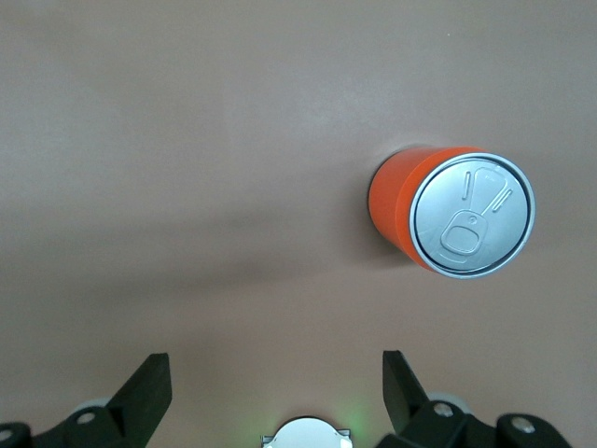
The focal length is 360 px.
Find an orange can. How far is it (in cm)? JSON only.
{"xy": [454, 207], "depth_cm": 46.0}
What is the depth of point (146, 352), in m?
0.709
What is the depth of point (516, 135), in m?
0.639
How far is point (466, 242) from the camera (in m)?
0.469
